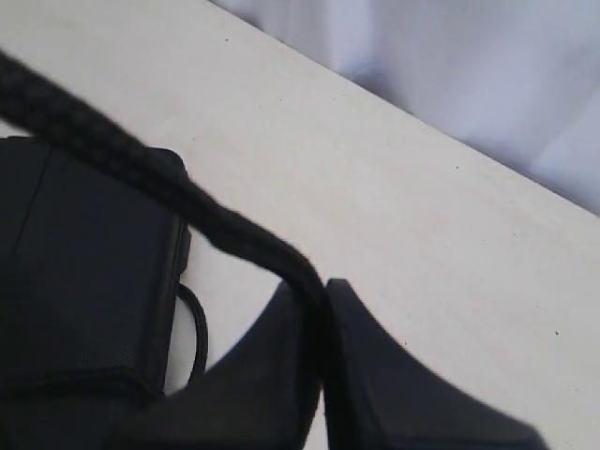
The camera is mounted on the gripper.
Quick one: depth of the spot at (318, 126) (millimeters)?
394 millimeters
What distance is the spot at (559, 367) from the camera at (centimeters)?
30.4 centimeters
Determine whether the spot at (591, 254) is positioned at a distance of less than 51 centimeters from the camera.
yes
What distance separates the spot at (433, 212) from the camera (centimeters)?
36.0 centimeters
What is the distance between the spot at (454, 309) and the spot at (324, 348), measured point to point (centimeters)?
23.5 centimeters
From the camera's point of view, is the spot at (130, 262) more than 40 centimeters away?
no
